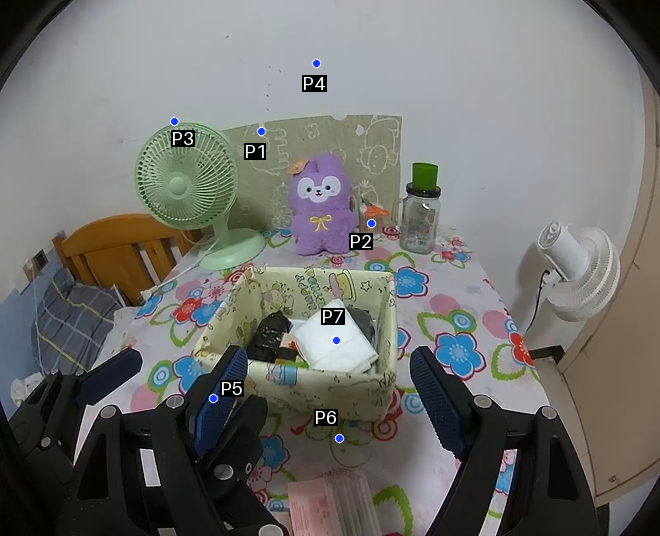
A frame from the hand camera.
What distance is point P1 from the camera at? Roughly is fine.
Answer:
20 inches
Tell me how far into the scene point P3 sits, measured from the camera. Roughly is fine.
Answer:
19 inches
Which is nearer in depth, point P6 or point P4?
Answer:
Point P6
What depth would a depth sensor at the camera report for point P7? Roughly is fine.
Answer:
11 inches
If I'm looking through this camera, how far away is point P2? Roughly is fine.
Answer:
22 inches
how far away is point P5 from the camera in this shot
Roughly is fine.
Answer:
3 inches
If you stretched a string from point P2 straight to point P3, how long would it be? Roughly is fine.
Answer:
23 inches
